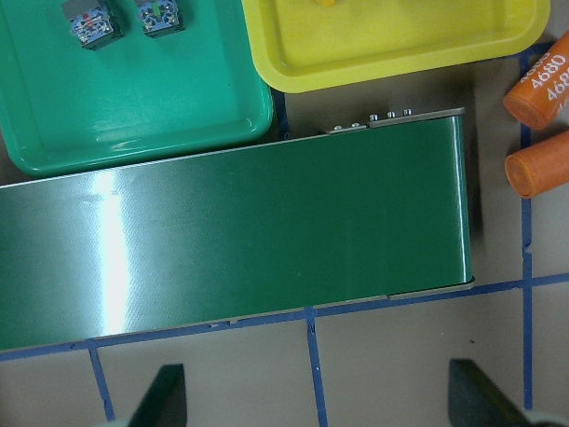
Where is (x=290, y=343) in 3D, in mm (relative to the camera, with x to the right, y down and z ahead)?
(6, 145, 482)

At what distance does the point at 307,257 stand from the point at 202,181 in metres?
0.113

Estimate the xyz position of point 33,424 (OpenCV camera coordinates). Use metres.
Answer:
(-0.295, 0.249, 0.505)

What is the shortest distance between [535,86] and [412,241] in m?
0.177

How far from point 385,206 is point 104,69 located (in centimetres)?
29.1

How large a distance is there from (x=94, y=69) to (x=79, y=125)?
56 millimetres

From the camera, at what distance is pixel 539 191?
410 millimetres

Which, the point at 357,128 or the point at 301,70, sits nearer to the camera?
the point at 357,128

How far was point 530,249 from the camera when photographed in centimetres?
46.0

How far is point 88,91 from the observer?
415mm

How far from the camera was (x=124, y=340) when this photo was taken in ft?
1.572

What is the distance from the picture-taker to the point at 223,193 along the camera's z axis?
14.60 inches

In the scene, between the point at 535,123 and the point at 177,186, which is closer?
the point at 177,186

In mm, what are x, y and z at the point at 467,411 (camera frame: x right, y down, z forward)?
(55, 60, 131)

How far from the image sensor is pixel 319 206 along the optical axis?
374 millimetres

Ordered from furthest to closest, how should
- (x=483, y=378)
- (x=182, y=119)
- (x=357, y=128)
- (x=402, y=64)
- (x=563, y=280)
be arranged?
(x=563, y=280)
(x=182, y=119)
(x=402, y=64)
(x=357, y=128)
(x=483, y=378)

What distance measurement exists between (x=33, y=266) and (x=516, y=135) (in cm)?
47.5

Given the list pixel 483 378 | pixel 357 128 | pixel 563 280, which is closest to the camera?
pixel 483 378

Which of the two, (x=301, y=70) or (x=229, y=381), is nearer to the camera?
(x=301, y=70)

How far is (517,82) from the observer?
421 mm

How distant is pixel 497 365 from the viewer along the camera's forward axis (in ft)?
1.612

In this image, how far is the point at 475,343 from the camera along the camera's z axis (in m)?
0.484

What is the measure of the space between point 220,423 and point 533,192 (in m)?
0.420
